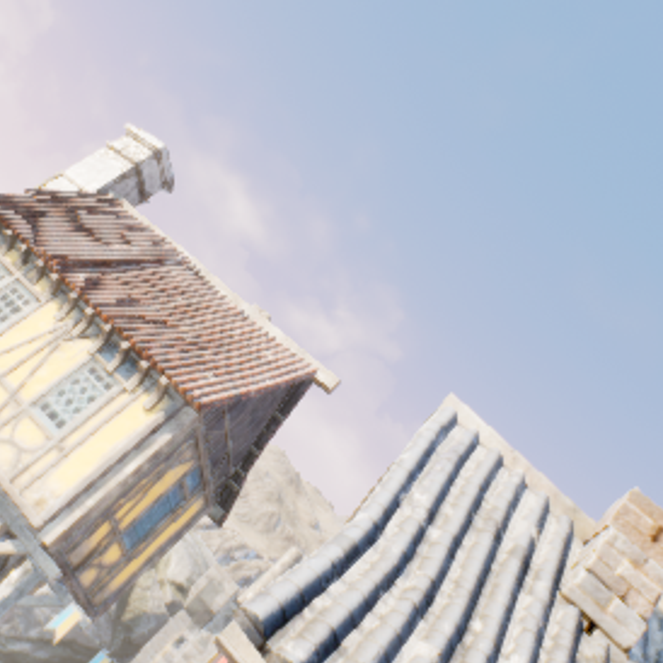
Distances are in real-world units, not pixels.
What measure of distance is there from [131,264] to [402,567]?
1217 centimetres

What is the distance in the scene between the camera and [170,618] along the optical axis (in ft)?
156

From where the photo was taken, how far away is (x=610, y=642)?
230 inches

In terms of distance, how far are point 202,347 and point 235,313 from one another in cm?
205

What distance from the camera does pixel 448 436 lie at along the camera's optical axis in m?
6.83

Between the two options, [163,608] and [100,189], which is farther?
[163,608]

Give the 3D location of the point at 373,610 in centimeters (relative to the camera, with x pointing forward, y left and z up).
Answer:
(447, -19, -145)

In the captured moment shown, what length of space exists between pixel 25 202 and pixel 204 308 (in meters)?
4.41

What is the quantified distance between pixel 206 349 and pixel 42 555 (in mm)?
4470

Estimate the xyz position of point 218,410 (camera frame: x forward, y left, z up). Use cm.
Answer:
(1389, 206, -129)

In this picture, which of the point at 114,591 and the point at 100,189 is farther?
the point at 100,189

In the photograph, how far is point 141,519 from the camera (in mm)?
13954

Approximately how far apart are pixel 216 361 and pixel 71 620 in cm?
476

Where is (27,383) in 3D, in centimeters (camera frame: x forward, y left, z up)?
(1311, 525, -82)

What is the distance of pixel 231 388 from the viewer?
13631 millimetres

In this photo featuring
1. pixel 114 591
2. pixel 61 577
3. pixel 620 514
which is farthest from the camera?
pixel 114 591

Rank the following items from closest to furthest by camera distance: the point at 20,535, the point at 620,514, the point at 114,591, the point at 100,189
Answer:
the point at 620,514 < the point at 20,535 < the point at 114,591 < the point at 100,189

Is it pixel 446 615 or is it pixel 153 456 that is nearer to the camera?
pixel 446 615

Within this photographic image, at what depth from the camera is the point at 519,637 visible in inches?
206

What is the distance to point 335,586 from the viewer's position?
4397mm

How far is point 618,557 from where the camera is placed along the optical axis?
6126 millimetres

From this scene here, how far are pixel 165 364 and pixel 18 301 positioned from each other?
331 centimetres

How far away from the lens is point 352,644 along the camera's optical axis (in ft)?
13.6
